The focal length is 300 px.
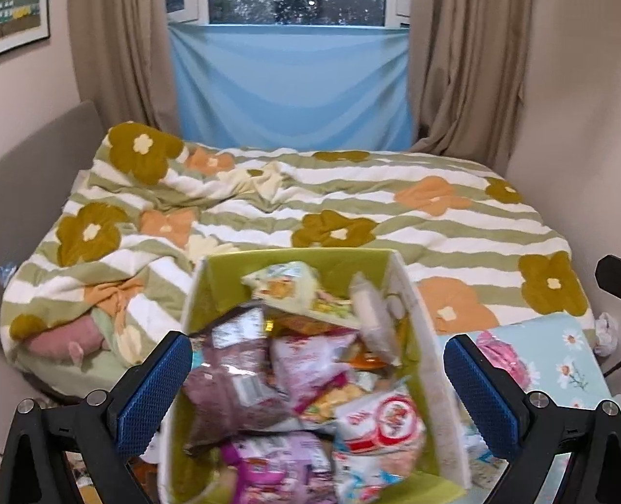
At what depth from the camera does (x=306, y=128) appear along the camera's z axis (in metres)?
1.445

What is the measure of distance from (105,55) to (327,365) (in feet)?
5.266

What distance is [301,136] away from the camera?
146.9 cm

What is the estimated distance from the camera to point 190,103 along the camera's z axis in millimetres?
1324

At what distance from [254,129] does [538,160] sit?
4.726 feet

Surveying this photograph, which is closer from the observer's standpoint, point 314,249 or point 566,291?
point 314,249

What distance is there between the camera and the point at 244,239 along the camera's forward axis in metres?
0.858

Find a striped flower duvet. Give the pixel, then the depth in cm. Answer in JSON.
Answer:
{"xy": [321, 205], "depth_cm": 99.4}

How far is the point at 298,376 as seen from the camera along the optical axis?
0.278 metres

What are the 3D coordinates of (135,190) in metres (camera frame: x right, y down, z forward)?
(-0.638, -0.225, 0.939)

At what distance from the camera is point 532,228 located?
0.879 metres

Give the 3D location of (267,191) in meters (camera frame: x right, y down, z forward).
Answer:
(-0.150, -0.212, 1.019)

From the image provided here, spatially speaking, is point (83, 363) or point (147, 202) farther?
point (147, 202)

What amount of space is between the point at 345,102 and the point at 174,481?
5.033 feet

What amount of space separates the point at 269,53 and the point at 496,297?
138.1cm

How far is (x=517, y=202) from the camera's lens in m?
1.010

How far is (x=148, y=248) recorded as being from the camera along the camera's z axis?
737 millimetres

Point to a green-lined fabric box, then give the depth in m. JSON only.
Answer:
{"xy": [411, 321], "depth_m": 0.328}

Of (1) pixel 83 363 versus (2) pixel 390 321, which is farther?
(1) pixel 83 363
